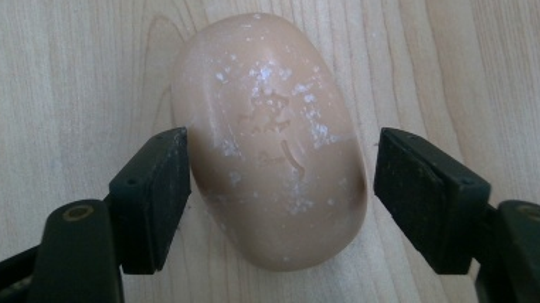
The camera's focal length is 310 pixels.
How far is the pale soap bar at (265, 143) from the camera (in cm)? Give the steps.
Physical size ≈ 4.7 cm
Edge pixels: (193, 172), (347, 110)
Size in pixels = √((347 - 193)² + (172 - 110)²) = 166 px
Distance from the camera = focal length × physical size / size in pixels = 310 × 4.7 / 166 = 8.8 cm
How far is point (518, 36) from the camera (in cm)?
13.1
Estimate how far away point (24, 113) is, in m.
0.122
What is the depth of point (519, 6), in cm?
13.1
